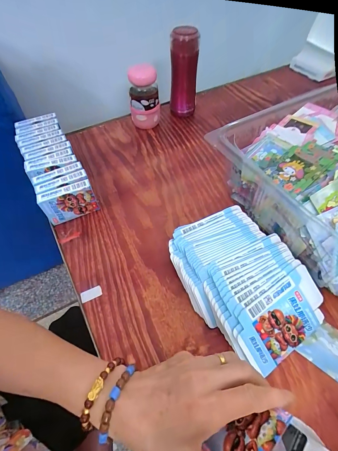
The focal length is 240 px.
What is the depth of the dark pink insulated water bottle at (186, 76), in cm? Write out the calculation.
Opposite edges: (185, 25), (184, 116)
Physical size ≈ 22.1 cm
Size in the image = √((185 - 184)² + (116 - 25)²) = 91 px
Distance = focal length × physical size / size in the image = 240 × 22.1 / 91 = 58.3 cm
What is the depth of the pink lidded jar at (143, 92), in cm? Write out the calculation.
Opposite edges: (141, 64), (146, 129)
Physical size ≈ 16.1 cm
Size in the image = √((146 - 141)² + (129 - 64)²) = 65 px
Distance = focal length × physical size / size in the image = 240 × 16.1 / 65 = 59.4 cm
